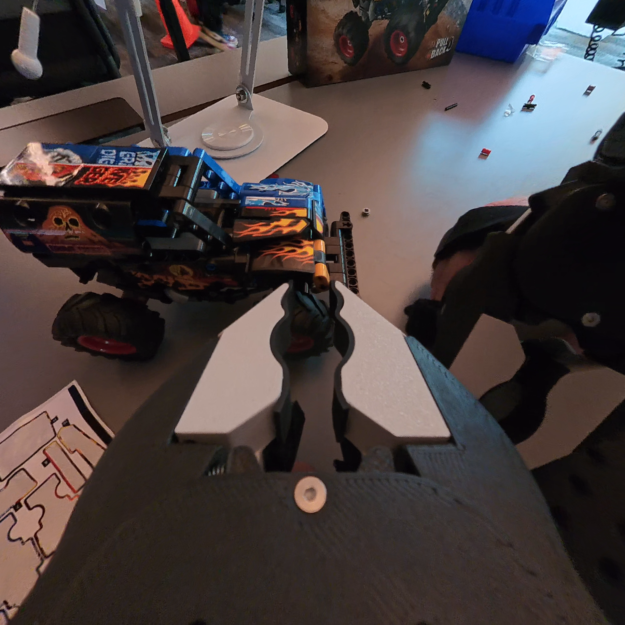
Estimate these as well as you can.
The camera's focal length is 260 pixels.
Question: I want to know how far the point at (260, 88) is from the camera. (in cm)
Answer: 40.7

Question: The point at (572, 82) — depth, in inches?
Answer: 16.5

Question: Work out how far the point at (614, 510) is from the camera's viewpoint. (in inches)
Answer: 5.1

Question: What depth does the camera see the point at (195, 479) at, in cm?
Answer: 5.5

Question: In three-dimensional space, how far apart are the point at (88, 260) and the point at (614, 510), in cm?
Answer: 29.3

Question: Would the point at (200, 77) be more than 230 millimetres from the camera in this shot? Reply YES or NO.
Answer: YES.

